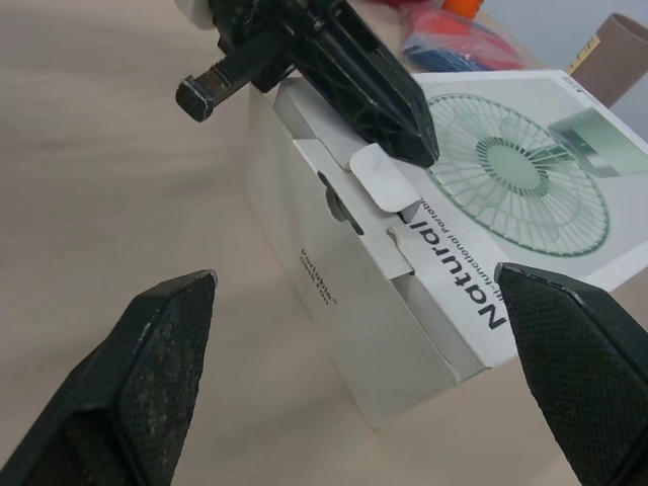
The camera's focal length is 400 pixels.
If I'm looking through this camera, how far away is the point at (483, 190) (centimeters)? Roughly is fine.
The camera sees the point at (483, 190) at a depth of 18 cm.
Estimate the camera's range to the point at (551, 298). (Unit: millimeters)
From where the picture was taken, the point at (551, 298) is about 78 mm away.
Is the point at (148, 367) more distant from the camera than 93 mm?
no
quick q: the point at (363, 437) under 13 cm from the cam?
no
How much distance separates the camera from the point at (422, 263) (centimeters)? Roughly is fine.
The point at (422, 263) has a depth from the camera of 15 cm.
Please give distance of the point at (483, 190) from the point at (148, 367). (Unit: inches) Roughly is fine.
The vector from the point at (483, 190) to the point at (148, 367) has a length of 6 in.
